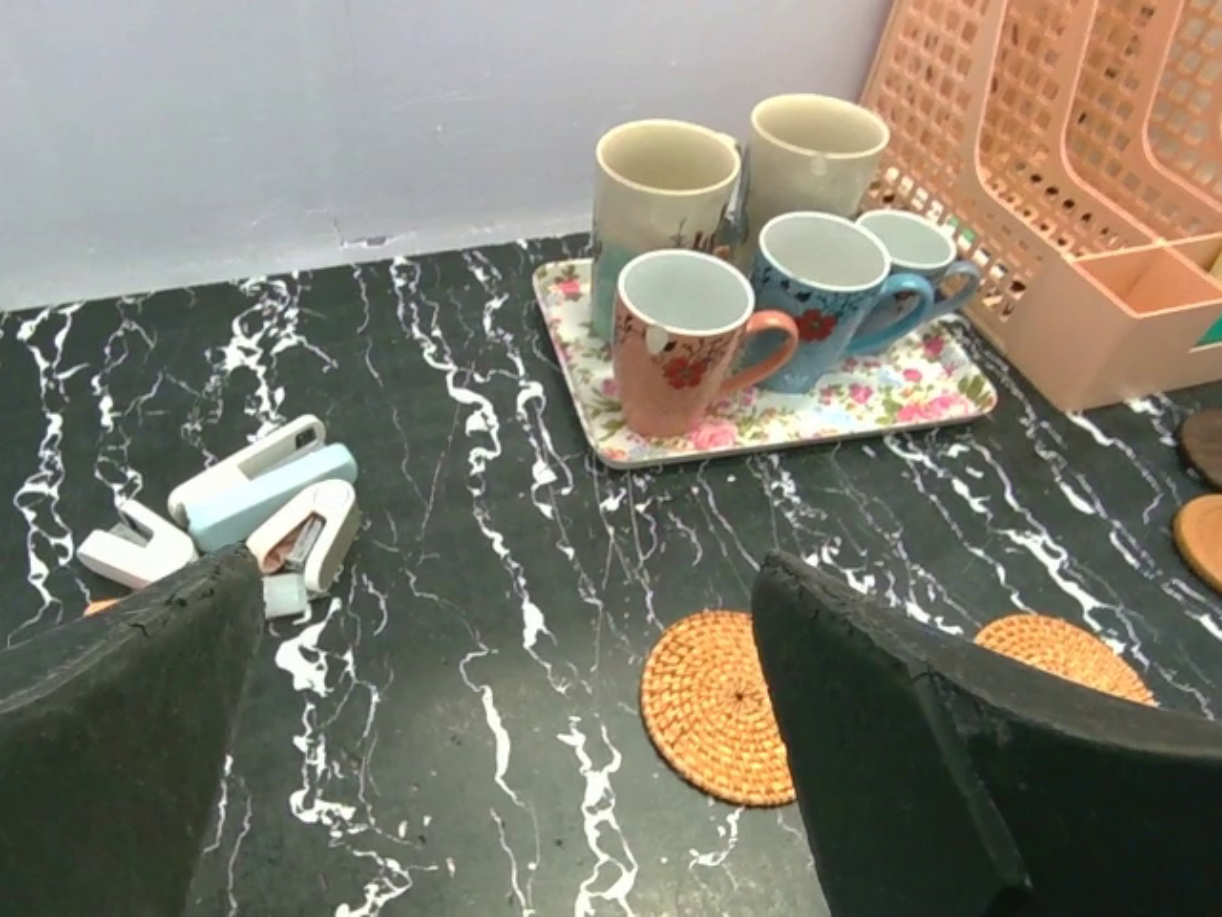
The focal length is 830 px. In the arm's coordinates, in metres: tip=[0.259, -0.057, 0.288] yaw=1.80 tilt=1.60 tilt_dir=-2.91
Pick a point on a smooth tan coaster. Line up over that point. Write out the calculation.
Smooth tan coaster: at (703, 692)
Going straight down, the gripper lands: below the image
Gap right in the image ~ 0.115 m
Gap up in the image ~ 0.111 m
Image right, in the arm's axes = (cos(yaw), sin(yaw)) = (cos(1.80), sin(1.80)) = (-0.227, 0.974)
Image up, in the arm's axes = (-sin(yaw), cos(yaw)) = (-0.974, -0.227)
Move = gap right * image right + gap up * image up = 0.115 * (-0.227, 0.974) + 0.111 * (-0.974, -0.227) = (-0.134, 0.087) m
New position = tip + move = (0.259, -0.057) + (-0.134, 0.087) = (0.125, 0.030) m
Distance to move = sqrt((-0.134)**2 + 0.087**2) = 0.160 m
Already lined up (within 0.02 m)? 0.160 >= 0.02, so no
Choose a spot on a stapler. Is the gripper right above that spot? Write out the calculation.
Stapler: at (136, 553)
Going straight down, the gripper lands: below the image
Gap right in the image ~ -0.192 m
Gap up in the image ~ 0.176 m
Image right, in the arm's axes = (cos(yaw), sin(yaw)) = (cos(1.80), sin(1.80)) = (-0.227, 0.974)
Image up, in the arm's axes = (-sin(yaw), cos(yaw)) = (-0.974, -0.227)
Move = gap right * image right + gap up * image up = -0.192 * (-0.227, 0.974) + 0.176 * (-0.974, -0.227) = (-0.128, -0.227) m
New position = tip + move = (0.259, -0.057) + (-0.128, -0.227) = (0.131, -0.284) m
Distance to move = sqrt((-0.128)**2 + (-0.227)**2) = 0.261 m
Lined up (within 0.02 m)? 0.261 >= 0.02, so no
